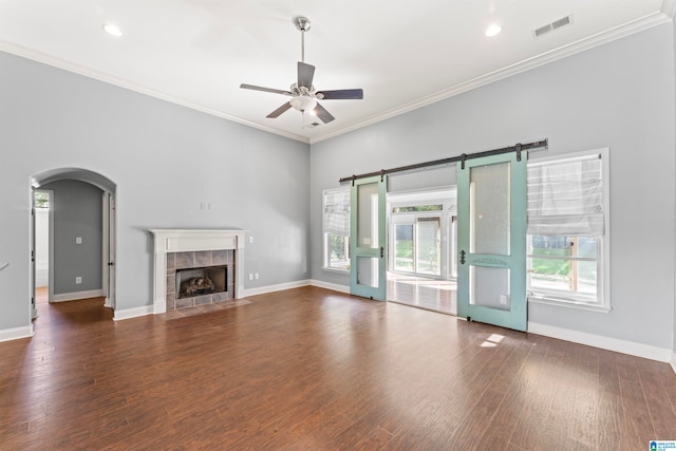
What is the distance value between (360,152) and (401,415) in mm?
5175

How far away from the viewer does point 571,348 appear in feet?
11.3

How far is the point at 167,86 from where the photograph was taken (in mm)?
4777

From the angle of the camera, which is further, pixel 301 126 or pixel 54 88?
pixel 301 126

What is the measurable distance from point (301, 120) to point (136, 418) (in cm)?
557

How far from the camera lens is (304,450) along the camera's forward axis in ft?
6.05

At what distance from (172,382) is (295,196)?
16.5 ft

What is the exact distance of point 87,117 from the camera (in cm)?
435

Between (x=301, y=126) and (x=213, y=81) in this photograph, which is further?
(x=301, y=126)

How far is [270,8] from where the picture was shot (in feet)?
10.1

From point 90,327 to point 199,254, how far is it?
6.17 ft

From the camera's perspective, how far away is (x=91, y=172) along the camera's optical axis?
14.5ft

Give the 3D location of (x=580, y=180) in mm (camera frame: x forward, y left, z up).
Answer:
(3629, -3125, 586)

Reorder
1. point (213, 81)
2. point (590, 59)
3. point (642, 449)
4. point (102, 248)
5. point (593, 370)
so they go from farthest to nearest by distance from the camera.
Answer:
point (102, 248) → point (213, 81) → point (590, 59) → point (593, 370) → point (642, 449)

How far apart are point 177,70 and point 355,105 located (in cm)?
299

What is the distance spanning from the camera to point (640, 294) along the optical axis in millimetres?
3227

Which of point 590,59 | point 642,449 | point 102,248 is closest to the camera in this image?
point 642,449

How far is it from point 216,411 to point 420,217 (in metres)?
8.92

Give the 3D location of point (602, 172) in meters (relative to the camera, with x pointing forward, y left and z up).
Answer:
(3.46, -3.25, 0.65)

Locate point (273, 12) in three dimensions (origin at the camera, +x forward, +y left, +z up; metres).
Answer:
(3.12, 0.72, 2.37)

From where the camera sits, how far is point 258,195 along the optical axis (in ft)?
21.2

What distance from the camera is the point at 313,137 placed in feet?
23.8

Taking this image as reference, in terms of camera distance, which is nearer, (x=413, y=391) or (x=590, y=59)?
(x=413, y=391)
